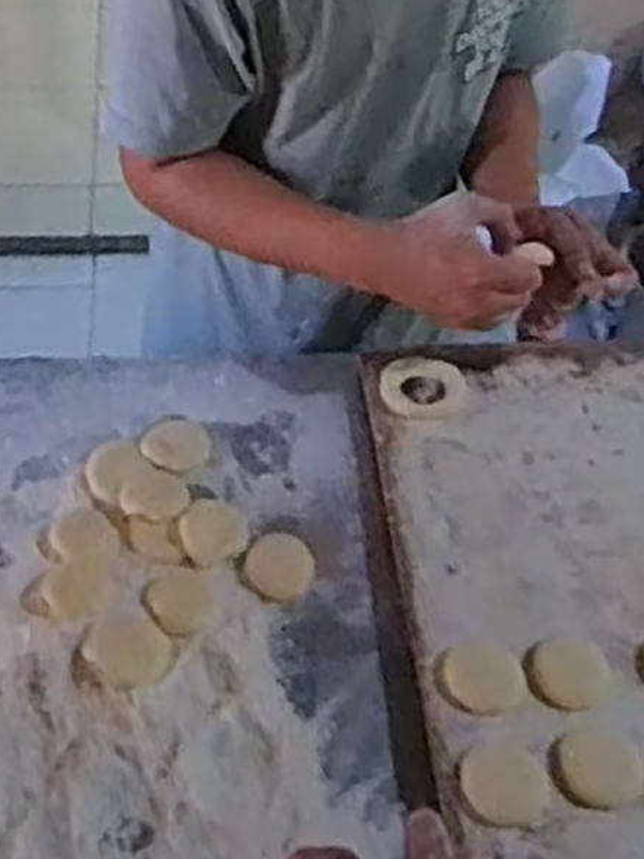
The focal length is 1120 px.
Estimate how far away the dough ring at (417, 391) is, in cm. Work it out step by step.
Edges: (377, 387), (467, 387)
Real size ~ 7.5 cm
Apparent size = 467 - 377 = 90 px
Distance = focal length * real size / apparent size = 1120 * 7.5 / 90 = 93.3 cm
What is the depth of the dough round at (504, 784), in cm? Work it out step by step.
Edges: (458, 785), (550, 785)
Real size ~ 5.7 cm
Apparent size = 550 - 458 = 92 px
Distance = focal length * real size / apparent size = 1120 * 5.7 / 92 = 69.4 cm
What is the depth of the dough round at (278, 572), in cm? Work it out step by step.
Edges: (241, 567), (315, 567)
Real size ~ 5.4 cm
Apparent size = 315 - 241 = 74 px
Distance = focal length * real size / apparent size = 1120 * 5.4 / 74 = 81.7 cm
